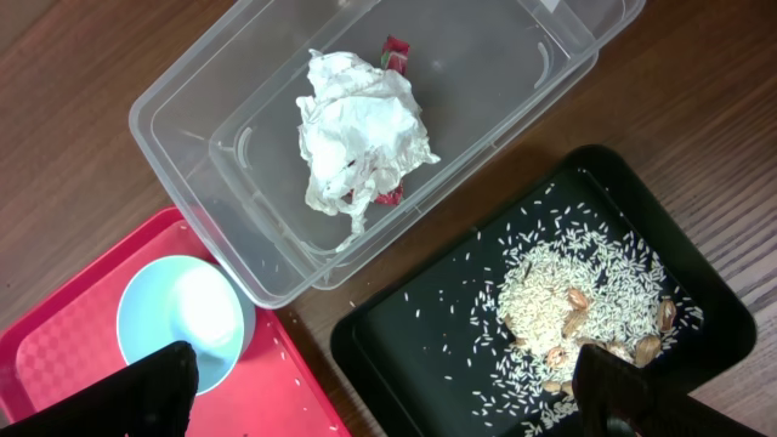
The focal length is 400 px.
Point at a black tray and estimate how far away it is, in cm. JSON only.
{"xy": [392, 359], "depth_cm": 35.0}
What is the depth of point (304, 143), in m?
0.33
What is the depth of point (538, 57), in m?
0.34
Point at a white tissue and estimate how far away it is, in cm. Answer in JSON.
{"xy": [362, 129], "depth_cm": 31.2}
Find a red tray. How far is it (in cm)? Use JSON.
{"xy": [61, 353], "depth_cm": 40.0}
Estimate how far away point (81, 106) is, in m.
0.41
